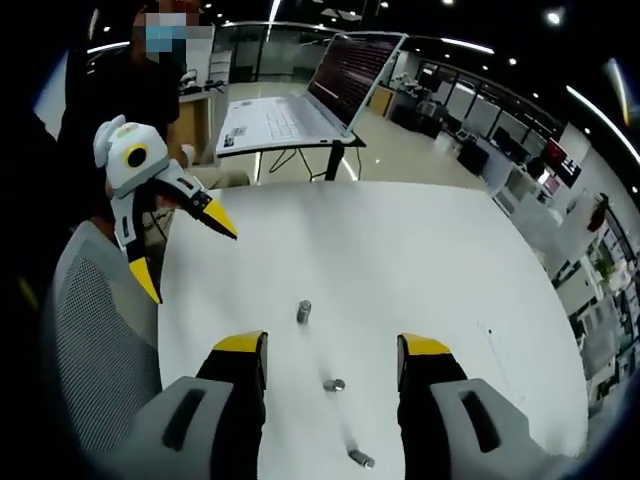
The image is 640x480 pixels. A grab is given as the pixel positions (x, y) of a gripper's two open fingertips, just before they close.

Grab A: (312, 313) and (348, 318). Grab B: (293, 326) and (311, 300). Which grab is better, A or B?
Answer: B

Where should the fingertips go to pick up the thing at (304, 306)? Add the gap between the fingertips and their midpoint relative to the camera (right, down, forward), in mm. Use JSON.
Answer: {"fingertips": [[291, 311], [315, 317]], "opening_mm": 36, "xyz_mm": [-36, 100, 288]}

